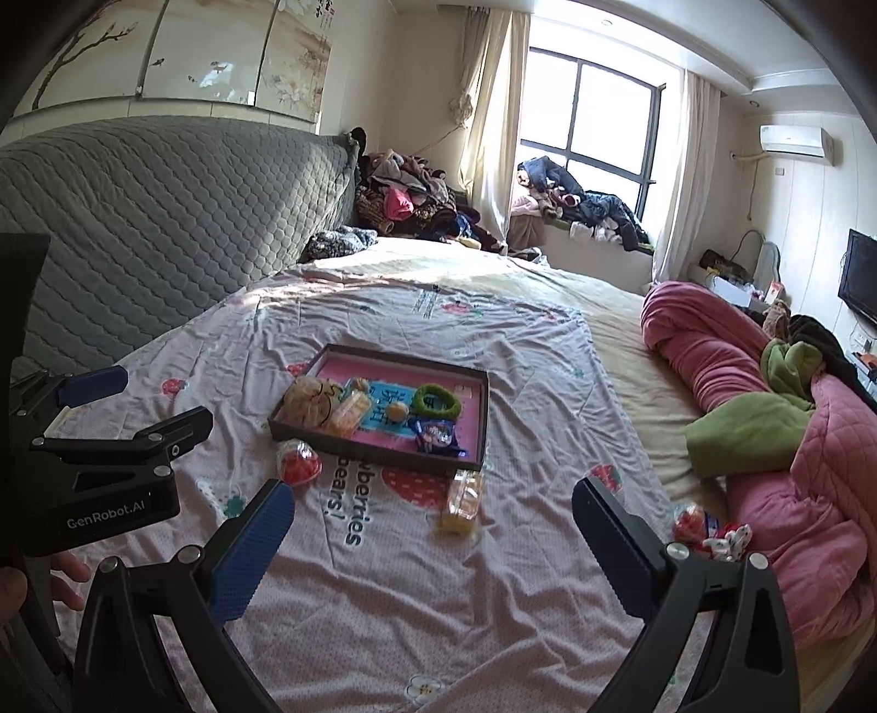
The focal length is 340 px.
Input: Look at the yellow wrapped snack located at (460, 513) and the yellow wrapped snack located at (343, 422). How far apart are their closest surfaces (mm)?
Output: approx. 154 mm
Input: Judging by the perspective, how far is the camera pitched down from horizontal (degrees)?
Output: approx. 29 deg
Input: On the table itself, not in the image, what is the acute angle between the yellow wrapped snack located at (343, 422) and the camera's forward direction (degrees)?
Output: approx. 16 deg
